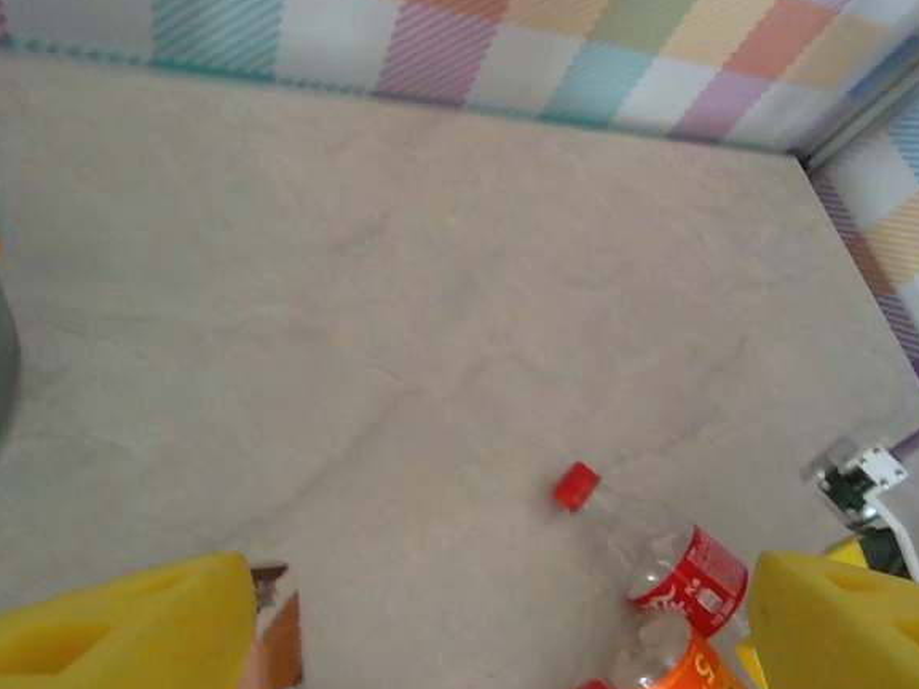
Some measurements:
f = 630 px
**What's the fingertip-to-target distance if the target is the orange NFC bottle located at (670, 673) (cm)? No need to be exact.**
about 30 cm

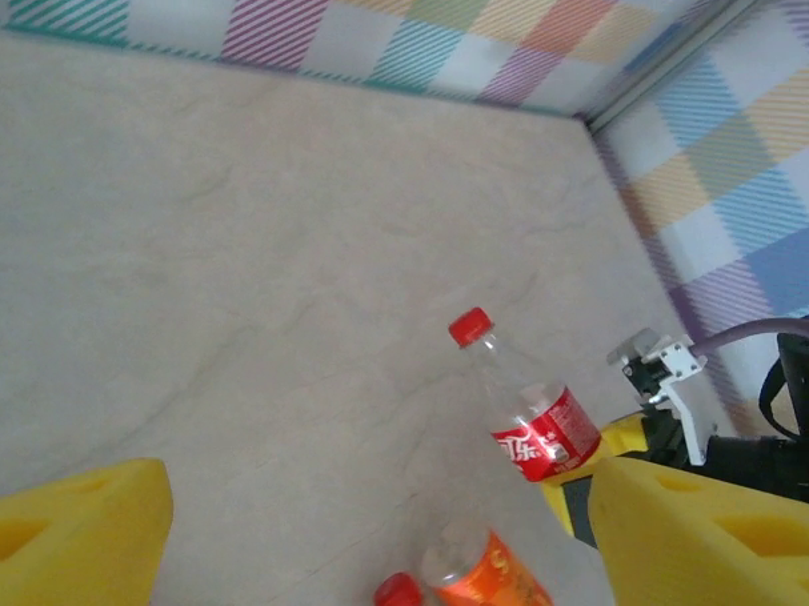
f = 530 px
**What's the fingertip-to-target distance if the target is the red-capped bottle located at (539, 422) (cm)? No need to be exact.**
about 29 cm

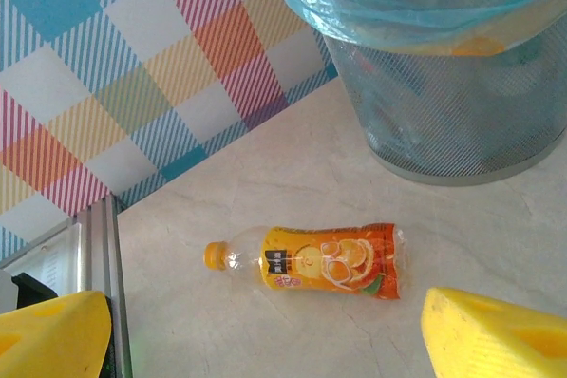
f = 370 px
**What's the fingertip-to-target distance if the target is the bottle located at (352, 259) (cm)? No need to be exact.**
about 24 cm

